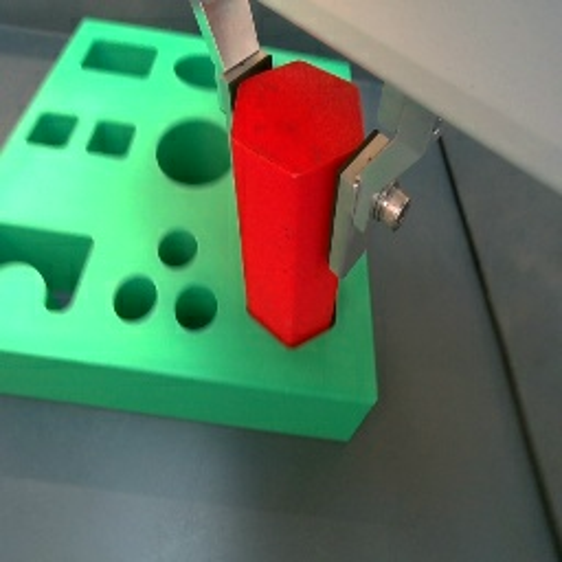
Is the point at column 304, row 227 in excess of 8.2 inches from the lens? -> No
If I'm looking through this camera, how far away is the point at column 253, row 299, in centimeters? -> 16.9
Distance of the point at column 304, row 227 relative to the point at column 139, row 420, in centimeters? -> 13.5
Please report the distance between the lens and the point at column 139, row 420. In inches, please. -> 7.7
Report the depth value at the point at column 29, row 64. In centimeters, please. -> 33.5
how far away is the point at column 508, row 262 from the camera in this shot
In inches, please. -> 9.8
